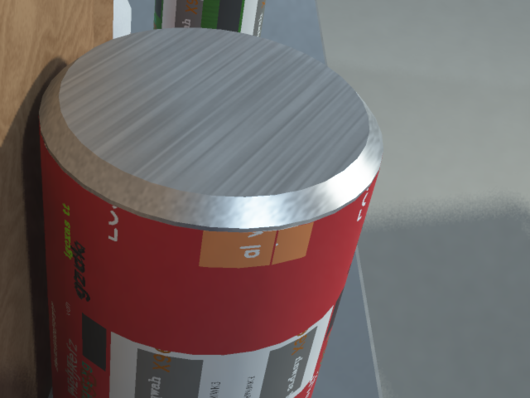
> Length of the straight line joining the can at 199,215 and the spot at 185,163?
Approximately 1.2 cm.
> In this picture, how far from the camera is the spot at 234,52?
The spot at 234,52 sits about 17.8 cm away.
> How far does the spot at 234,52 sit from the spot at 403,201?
About 161.1 cm, straight-line.
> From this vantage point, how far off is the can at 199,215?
Estimated at 13.4 cm.
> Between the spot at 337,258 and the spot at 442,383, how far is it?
About 126.8 cm.
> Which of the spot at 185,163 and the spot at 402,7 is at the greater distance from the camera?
The spot at 402,7, I'd say.
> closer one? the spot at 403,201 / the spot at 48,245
The spot at 48,245 is the nearer one.
